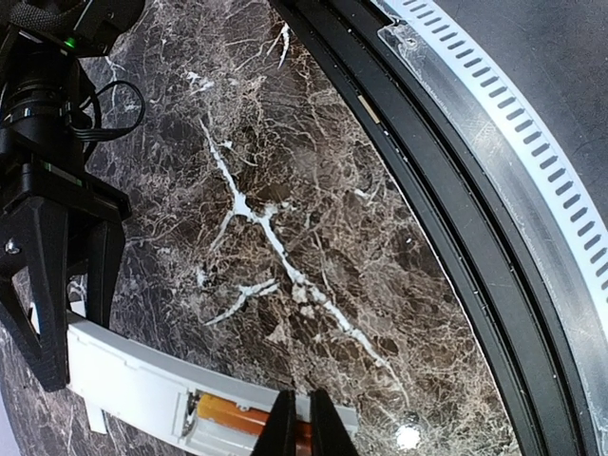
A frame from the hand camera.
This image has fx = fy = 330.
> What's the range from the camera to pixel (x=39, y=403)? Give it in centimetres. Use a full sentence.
Pixel (x=39, y=403) appears at a camera distance of 31.6 centimetres.
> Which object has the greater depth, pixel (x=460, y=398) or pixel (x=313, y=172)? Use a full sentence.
Of pixel (x=460, y=398) and pixel (x=313, y=172), the more remote from the camera is pixel (x=313, y=172).
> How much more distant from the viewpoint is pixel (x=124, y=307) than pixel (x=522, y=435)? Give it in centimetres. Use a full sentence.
The range offset of pixel (x=124, y=307) beyond pixel (x=522, y=435) is 12.2 centimetres.
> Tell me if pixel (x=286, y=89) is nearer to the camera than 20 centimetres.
no
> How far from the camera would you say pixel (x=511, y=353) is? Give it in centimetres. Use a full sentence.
The z-distance from the camera to pixel (x=511, y=353) is 17.4 centimetres.
